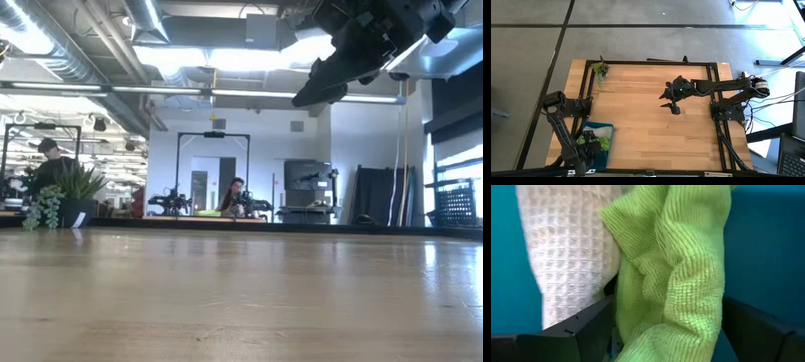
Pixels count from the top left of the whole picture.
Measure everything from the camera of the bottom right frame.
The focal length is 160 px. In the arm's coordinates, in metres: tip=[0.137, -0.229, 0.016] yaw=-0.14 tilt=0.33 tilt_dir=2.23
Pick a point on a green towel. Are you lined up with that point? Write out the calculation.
Green towel: pixel (677, 273)
Spot straight below the gripper: (670, 291)
Error right in the image: about 0.011 m
Error up in the image: about 0.023 m
Image right, in the arm's axes = (cos(yaw), sin(yaw)) = (cos(-0.14), sin(-0.14)) = (0.990, -0.140)
Image up, in the arm's axes = (-sin(yaw), cos(yaw)) = (0.140, 0.990)
Move = error right * image right + error up * image up = 0.011 * (0.990, -0.140) + 0.023 * (0.140, 0.990) = (0.014, 0.021) m
Target = tip + move = (0.137, -0.229) + (0.014, 0.021) = (0.151, -0.208) m
Distance to move = sqrt(0.014^2 + 0.021^2) = 0.025 m
Lined up (within 0.02 m)? 0.025 >= 0.02, so no
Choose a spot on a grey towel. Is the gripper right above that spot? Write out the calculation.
Grey towel: pixel (569, 249)
Spot straight below the gripper: (670, 291)
Error right in the image: about -0.065 m
Error up in the image: about 0.036 m
Image right, in the arm's axes = (cos(yaw), sin(yaw)) = (cos(-0.14), sin(-0.14)) = (0.990, -0.140)
Image up, in the arm's axes = (-sin(yaw), cos(yaw)) = (0.140, 0.990)
Move = error right * image right + error up * image up = -0.065 * (0.990, -0.140) + 0.036 * (0.140, 0.990) = (-0.059, 0.045) m
Target = tip + move = (0.137, -0.229) + (-0.059, 0.045) = (0.078, -0.184) m
Distance to move = sqrt((-0.059)^2 + 0.045^2) = 0.074 m
Lined up (within 0.02 m)? 0.074 >= 0.02, so no
